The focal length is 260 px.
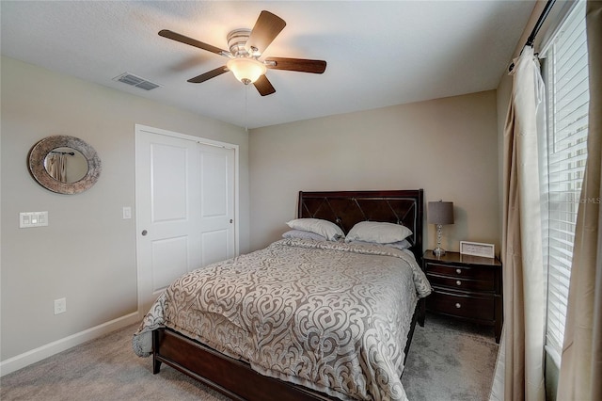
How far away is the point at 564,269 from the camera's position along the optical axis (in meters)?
1.28

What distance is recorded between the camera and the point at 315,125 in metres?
3.88

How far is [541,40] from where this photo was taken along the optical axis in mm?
1500

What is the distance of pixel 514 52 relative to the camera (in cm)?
207

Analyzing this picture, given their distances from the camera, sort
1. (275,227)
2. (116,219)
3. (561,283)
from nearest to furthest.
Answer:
(561,283)
(116,219)
(275,227)

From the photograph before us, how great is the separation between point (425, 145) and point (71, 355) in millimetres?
4165

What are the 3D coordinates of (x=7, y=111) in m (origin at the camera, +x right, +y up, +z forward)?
(-2.38, 0.72, 2.11)

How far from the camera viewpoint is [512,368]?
1471 mm

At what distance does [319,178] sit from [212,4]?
2586mm

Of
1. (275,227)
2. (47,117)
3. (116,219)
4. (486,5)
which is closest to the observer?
(486,5)

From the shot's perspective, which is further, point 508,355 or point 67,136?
point 67,136

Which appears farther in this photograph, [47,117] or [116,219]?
[116,219]

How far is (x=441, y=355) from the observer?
2.21 m

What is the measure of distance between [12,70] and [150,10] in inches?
59.1

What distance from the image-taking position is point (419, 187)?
320cm

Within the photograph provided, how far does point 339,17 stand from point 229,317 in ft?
6.72

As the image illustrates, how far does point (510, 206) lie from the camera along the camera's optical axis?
1574 mm

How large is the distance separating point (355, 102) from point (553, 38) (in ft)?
6.52

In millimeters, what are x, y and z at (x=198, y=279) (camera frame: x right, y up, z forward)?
(-753, -574, 1906)

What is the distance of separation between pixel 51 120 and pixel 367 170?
337cm

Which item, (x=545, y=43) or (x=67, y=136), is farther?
(x=67, y=136)

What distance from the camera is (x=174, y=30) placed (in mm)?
1837

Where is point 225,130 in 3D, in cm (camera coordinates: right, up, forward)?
(-118, 109, 407)
